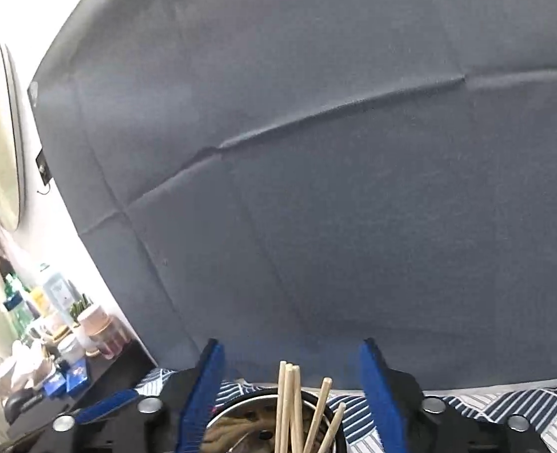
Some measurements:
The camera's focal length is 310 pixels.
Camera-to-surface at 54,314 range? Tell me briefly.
Its depth is about 60.0 centimetres.
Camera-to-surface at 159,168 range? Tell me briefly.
Its depth is about 31.3 centimetres.
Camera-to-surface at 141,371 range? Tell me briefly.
Its depth is about 52.7 centimetres.
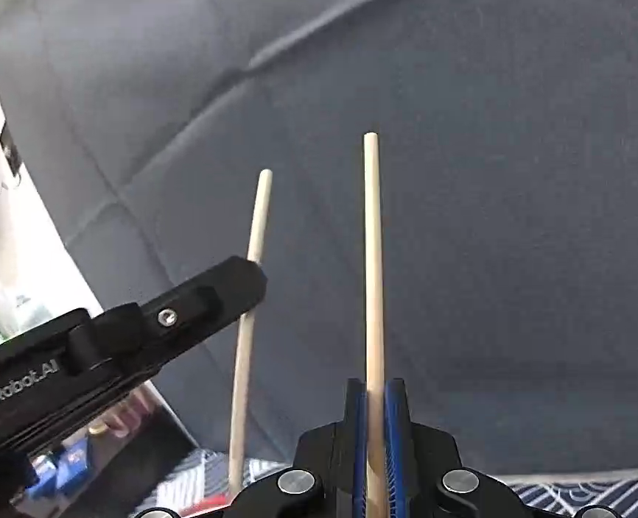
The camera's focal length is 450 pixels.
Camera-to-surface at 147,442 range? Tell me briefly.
Its depth is about 51.6 centimetres.
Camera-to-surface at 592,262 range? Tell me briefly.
Its depth is about 18.1 centimetres.
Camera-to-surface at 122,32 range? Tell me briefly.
Its depth is about 26.7 centimetres.
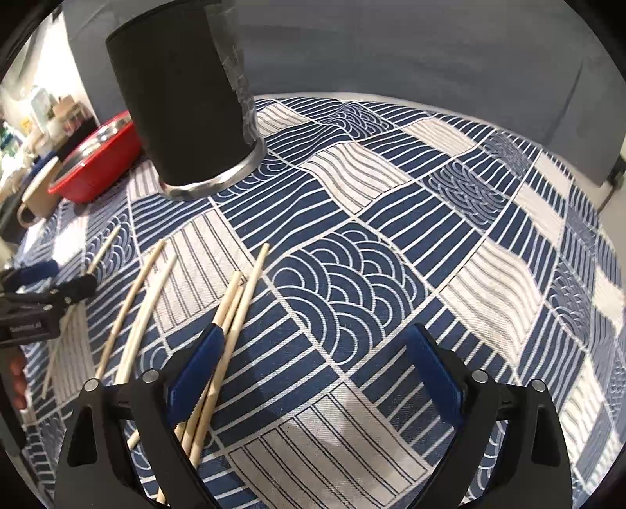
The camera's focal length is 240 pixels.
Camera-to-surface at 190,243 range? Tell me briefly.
Its depth is about 15.7 centimetres.
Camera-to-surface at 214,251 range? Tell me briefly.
Its depth is about 15.2 centimetres.
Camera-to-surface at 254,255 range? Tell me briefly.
Its depth is about 14.9 centimetres.
